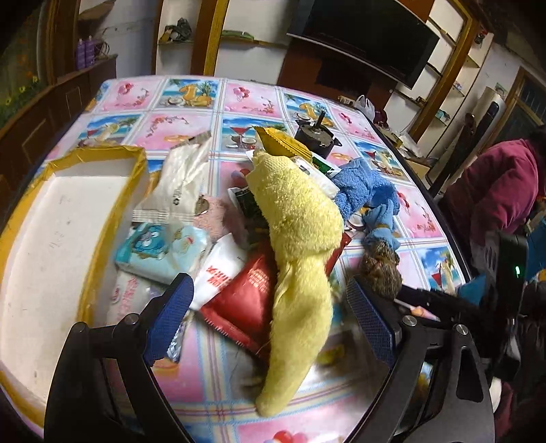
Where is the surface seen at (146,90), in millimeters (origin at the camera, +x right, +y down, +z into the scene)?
(-281, -302, 346)

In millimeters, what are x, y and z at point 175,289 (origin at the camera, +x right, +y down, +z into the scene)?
(-46, 32, 91)

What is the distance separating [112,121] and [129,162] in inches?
8.23

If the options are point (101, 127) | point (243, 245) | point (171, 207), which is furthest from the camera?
point (101, 127)

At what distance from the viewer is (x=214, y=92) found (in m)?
0.394

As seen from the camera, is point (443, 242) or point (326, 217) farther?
point (443, 242)

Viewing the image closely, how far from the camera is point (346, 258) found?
232 mm

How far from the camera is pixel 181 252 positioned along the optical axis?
142mm

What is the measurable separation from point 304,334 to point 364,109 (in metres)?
1.809

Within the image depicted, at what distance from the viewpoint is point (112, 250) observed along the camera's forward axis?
0.458ft

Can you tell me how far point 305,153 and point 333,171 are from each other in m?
0.082

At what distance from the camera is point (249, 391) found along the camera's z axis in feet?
0.419

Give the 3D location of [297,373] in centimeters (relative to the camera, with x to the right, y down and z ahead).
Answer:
(1.9, 10.9, 12.2)

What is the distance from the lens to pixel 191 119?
13.00 inches

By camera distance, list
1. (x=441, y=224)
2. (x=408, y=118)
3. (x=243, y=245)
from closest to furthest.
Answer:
1. (x=243, y=245)
2. (x=441, y=224)
3. (x=408, y=118)

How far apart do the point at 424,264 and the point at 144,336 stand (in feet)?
1.146

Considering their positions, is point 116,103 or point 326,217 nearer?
point 326,217

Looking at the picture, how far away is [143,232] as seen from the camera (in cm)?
16.0

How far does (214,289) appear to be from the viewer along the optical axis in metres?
0.159

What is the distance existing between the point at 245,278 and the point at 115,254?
0.380ft

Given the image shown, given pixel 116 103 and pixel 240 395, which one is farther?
pixel 116 103

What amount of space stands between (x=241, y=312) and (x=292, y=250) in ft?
0.193

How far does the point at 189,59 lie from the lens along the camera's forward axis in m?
1.027
